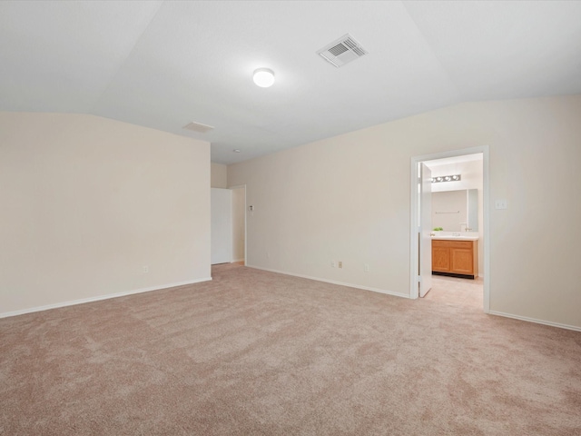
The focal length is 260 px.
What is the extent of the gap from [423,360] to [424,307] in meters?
1.45

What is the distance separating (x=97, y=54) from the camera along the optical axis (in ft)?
7.51

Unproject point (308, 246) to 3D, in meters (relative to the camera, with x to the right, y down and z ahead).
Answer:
(0.35, 0.57, 5.21)

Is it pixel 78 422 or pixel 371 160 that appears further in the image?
pixel 371 160

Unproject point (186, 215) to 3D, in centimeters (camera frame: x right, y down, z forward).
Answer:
(-192, -4, 481)

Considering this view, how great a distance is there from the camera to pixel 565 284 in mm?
2785

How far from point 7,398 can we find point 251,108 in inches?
136

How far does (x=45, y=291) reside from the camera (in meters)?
3.44

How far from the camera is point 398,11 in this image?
1.83m

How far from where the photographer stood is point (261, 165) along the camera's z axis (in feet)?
20.2

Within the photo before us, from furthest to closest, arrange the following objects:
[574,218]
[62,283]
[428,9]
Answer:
[62,283]
[574,218]
[428,9]

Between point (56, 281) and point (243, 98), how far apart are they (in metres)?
3.49

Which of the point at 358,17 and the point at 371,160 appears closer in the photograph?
the point at 358,17

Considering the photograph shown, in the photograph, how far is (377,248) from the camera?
13.8 ft

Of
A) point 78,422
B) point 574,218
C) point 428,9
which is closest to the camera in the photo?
point 78,422

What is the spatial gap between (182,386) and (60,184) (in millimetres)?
3381

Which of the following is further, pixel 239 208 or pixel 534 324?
pixel 239 208

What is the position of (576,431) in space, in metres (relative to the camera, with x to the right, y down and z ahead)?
(1.59, 1.18, 1.44)

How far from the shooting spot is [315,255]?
508 cm

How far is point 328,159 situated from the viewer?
4871 millimetres

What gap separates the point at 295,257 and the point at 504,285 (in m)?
3.38

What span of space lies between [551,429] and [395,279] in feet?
8.37

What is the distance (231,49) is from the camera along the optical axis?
87.9 inches
